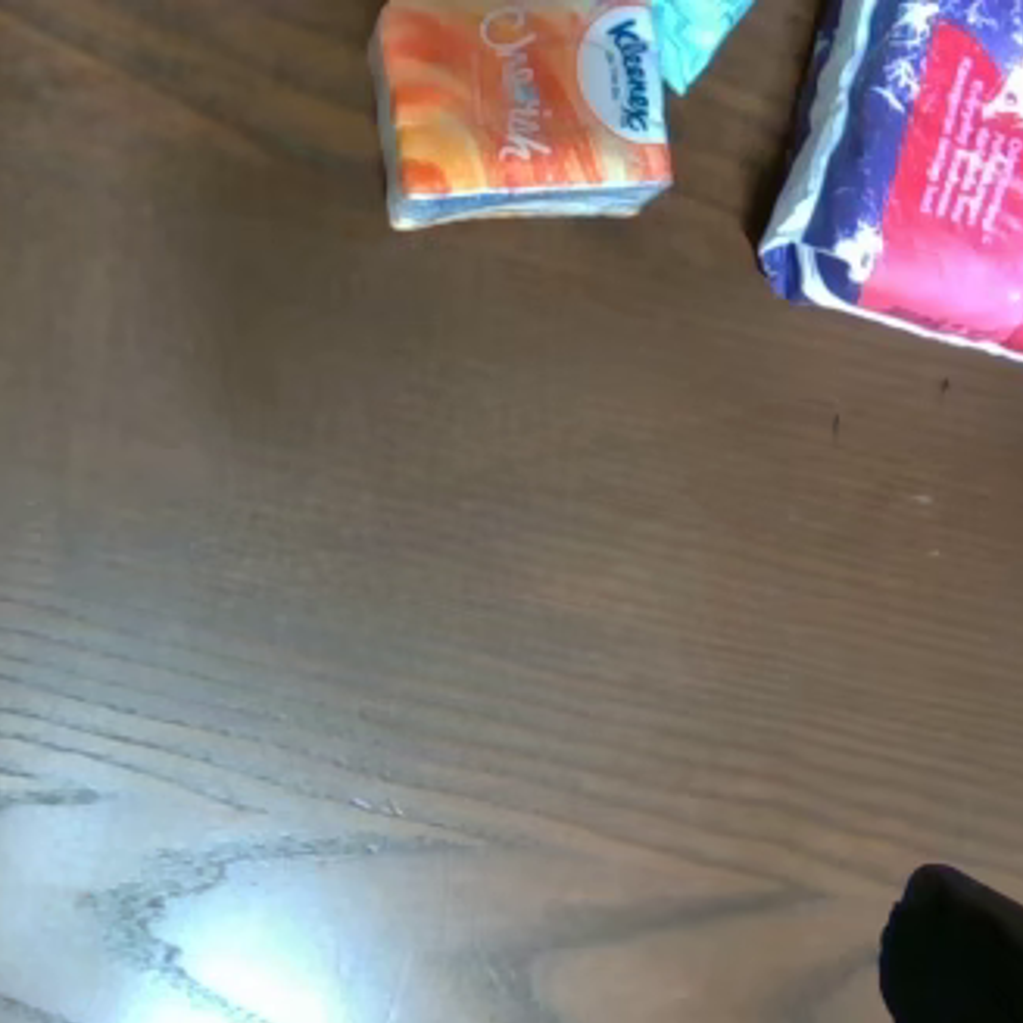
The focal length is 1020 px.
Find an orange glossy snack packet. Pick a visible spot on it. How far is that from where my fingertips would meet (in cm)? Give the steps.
Where the fingertips would meet: at (386, 921), depth ≈ 9.5 cm
Orange glossy snack packet: at (519, 82), depth ≈ 25.6 cm
Ahead = object depth - fingertip depth = 25.6 - 9.5 = 16.1 cm
Right of the fingertips ≈ 3.2 cm
Down from the fingertips ≈ -15.6 cm
Total distance = √(ahead² + right² + down²) = √(16.1² + 3.2² + (-15.6)²) = 22.6 cm
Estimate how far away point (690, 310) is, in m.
0.298
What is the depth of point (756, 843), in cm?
31.7
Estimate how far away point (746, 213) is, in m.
0.298
